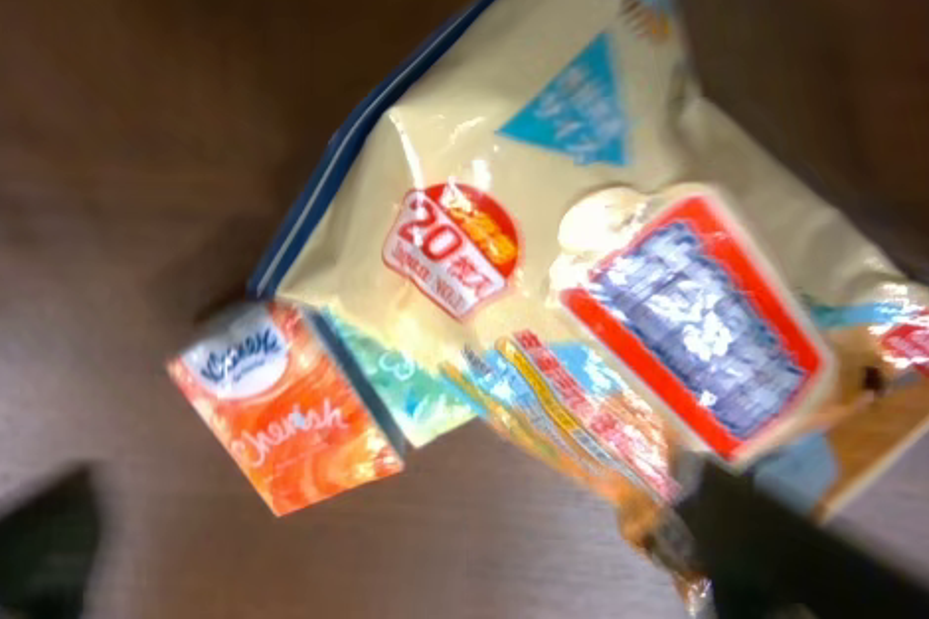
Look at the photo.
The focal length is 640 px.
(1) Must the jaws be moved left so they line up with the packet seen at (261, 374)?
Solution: Yep.
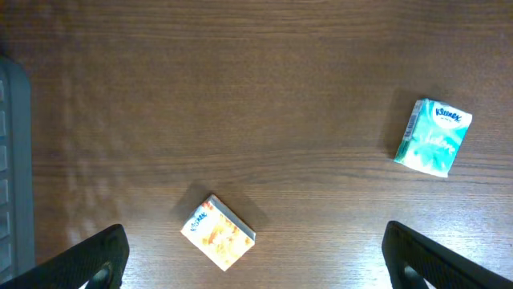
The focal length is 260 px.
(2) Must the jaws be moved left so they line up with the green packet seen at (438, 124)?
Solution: Nope.
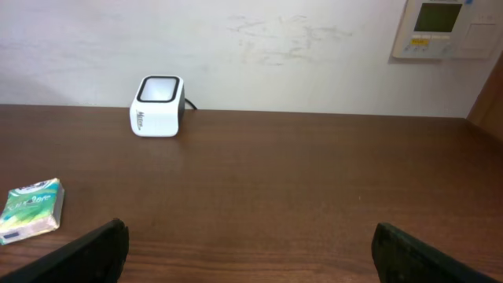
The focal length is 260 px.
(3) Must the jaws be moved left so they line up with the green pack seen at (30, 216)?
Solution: Yep.
